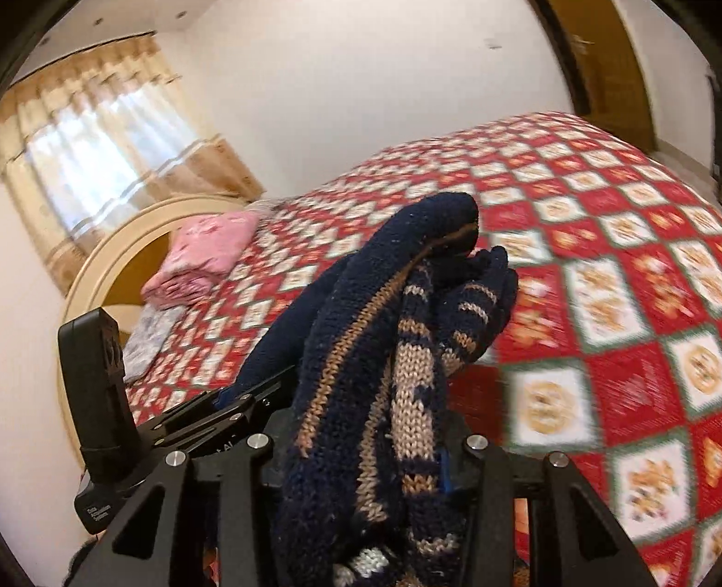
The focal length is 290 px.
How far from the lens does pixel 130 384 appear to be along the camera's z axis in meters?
0.831

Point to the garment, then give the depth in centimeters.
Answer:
[408, 319], 9.8 centimeters

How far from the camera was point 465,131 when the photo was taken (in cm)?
108.3

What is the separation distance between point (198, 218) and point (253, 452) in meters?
1.547

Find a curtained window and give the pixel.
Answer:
(94, 171)

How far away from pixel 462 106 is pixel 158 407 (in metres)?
2.262

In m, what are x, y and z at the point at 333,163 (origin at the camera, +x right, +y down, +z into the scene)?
(-0.207, -0.971, 1.962)

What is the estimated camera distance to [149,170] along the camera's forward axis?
1.173m

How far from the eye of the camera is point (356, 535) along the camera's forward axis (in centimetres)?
5.7

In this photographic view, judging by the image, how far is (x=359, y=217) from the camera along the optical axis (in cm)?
77.1

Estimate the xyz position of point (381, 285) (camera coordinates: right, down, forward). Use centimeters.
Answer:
(0.7, -0.3, 10.3)

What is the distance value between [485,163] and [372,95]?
143.3 cm

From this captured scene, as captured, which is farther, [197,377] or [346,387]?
[197,377]

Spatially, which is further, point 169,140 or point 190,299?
point 169,140

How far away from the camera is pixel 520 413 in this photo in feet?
0.694

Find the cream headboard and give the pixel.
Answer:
[108,254]

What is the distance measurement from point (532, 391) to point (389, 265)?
21.3cm

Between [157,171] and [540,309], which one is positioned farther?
[157,171]

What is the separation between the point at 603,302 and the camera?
0.771 ft

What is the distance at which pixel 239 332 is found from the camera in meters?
0.626
